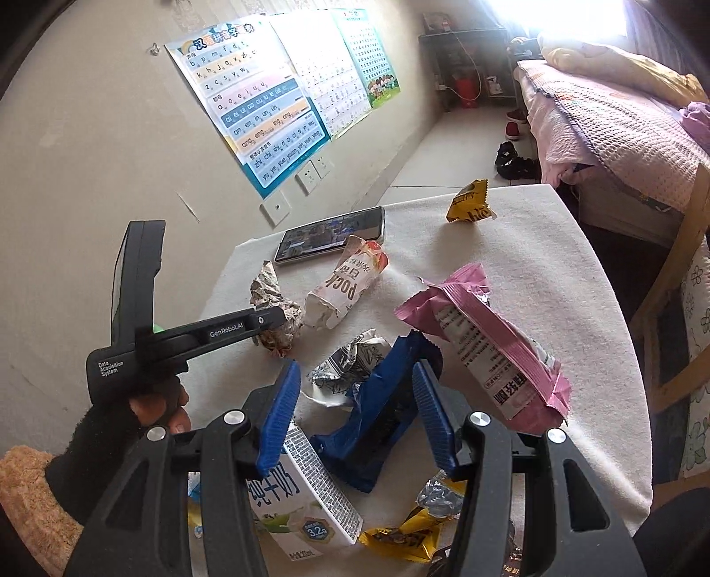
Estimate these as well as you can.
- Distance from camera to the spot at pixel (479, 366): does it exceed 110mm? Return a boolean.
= True
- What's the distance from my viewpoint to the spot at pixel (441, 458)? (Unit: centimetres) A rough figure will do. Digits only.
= 7
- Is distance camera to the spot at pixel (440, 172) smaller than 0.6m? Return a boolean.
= False
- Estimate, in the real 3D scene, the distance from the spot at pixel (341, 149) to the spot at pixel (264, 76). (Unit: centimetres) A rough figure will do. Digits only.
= 45
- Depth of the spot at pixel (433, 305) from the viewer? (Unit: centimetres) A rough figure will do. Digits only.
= 16
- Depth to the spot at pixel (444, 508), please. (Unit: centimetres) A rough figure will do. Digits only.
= 12
